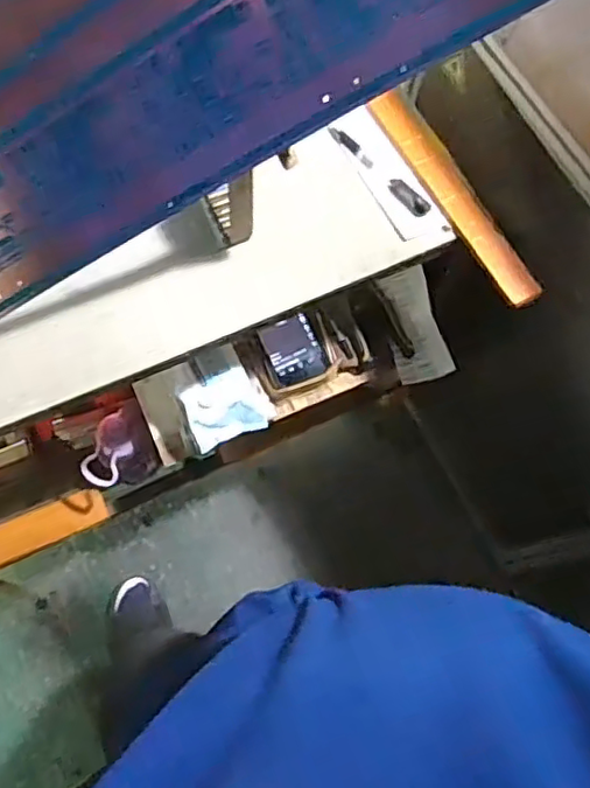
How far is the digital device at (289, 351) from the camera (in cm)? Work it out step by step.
Edge pixels: (282, 319), (306, 384)
Real span ≈ 8.9 cm
Span in pixels = √((306 − 282)² + (384 − 319)²) = 69 px
Focal length ≈ 680 px
Distance from the camera = focal length × real span / span in pixels = 680 × 8.9 / 69 = 87.7 cm
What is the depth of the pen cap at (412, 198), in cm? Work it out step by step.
Edge pixels: (389, 181), (427, 214)
Real span ≈ 5.3 cm
Span in pixels = √((427 − 389)² + (214 − 181)²) = 50 px
Distance from the camera = focal length × real span / span in pixels = 680 × 5.3 / 50 = 72.1 cm
